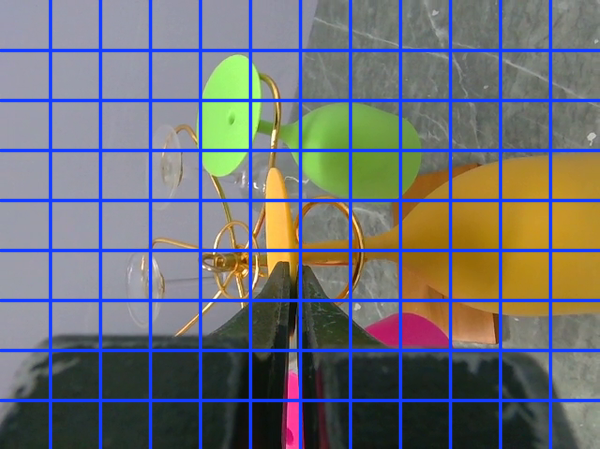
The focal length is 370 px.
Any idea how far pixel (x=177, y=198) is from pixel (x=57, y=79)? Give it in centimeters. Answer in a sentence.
Going straight from pixel (x=177, y=198) to pixel (x=57, y=79) covers 23.3 centimetres.

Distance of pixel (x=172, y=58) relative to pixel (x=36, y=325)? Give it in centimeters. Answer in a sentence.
In the real scene, pixel (x=36, y=325) and pixel (x=172, y=58) are separated by 44.1 centimetres, point to point.

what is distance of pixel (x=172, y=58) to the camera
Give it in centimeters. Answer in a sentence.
The scene depth at pixel (x=172, y=58) is 54.1 centimetres.

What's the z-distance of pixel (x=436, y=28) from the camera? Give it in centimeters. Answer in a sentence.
The scene depth at pixel (x=436, y=28) is 50.0 centimetres.

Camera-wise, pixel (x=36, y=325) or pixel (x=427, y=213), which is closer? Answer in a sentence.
The nearer to the camera, of pixel (x=36, y=325) and pixel (x=427, y=213), is pixel (x=427, y=213).

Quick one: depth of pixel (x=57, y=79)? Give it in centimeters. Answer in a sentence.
The distance between the camera and pixel (x=57, y=79) comes out to 46.0 centimetres.

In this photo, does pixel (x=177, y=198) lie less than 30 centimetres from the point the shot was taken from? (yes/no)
no

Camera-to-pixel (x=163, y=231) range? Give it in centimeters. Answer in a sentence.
The distance between the lens and pixel (x=163, y=231) is 61.9 centimetres.

